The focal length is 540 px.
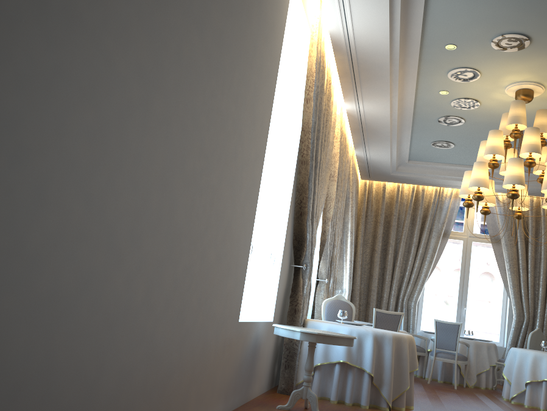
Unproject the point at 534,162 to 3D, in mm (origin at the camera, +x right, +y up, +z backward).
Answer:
(3233, 532, -6629)

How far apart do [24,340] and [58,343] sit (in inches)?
8.4

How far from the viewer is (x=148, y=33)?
101 inches

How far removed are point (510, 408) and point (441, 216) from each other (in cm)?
511

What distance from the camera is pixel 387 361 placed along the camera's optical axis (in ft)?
19.5

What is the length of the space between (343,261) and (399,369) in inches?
195

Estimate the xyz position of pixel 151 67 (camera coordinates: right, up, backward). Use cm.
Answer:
(-59, 67, -264)

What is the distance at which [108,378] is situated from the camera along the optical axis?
254 centimetres

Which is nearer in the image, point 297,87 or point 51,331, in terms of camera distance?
point 51,331

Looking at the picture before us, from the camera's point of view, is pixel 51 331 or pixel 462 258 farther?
pixel 462 258

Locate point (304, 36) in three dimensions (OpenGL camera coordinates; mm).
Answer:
(369, 1974, -6350)

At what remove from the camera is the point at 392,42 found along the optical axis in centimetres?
626

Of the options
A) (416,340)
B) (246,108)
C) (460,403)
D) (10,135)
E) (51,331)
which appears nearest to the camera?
(10,135)

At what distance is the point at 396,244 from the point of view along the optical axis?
12244 millimetres

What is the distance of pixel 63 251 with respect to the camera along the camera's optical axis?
82.8 inches

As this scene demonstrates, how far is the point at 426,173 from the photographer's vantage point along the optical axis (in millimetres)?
11446

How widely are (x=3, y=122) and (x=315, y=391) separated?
16.3ft

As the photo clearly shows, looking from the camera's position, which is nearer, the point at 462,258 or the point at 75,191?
the point at 75,191

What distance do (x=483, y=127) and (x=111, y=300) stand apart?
790 cm

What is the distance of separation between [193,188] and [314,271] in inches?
224

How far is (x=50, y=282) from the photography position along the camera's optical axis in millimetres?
2048

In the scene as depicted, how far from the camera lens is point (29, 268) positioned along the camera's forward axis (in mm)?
1923

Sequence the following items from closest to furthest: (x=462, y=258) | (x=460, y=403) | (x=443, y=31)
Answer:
(x=443, y=31) → (x=460, y=403) → (x=462, y=258)
